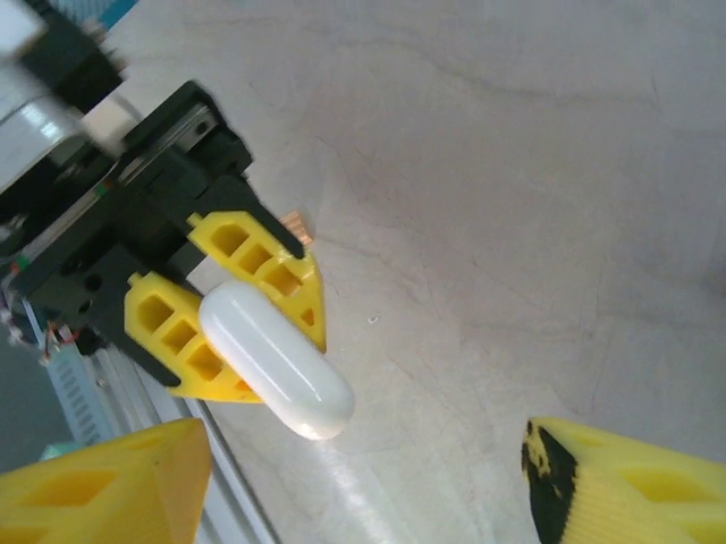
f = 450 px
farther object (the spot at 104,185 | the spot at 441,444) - The spot at 441,444.
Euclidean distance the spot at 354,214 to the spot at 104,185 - 26 centimetres.
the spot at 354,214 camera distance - 39 centimetres.
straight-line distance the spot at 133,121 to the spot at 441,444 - 28 centimetres.
